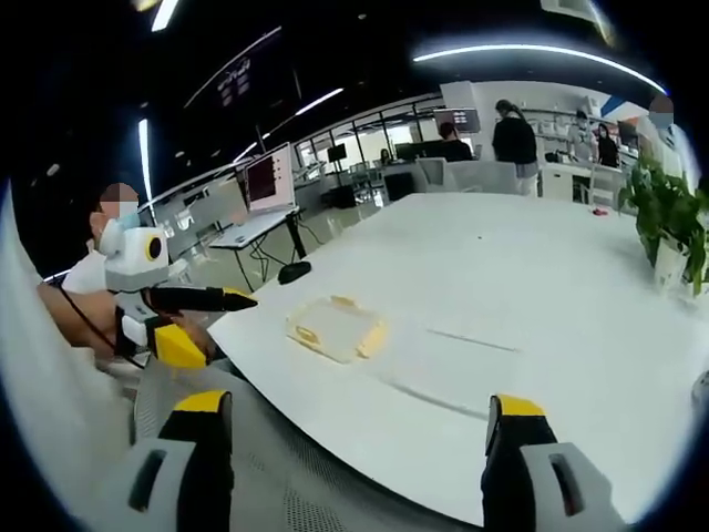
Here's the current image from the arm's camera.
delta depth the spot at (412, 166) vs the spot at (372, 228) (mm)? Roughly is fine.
It's 2973 mm deeper.
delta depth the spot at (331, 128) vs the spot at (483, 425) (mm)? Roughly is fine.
It's 4639 mm deeper.
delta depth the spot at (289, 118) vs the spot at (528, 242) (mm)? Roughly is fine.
It's 4156 mm deeper.
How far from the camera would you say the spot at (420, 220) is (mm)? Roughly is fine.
Roughly 796 mm from the viewpoint.
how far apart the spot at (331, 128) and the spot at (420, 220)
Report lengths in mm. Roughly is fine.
About 5456 mm apart.
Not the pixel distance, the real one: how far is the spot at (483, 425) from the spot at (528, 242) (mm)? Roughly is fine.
They're about 495 mm apart.
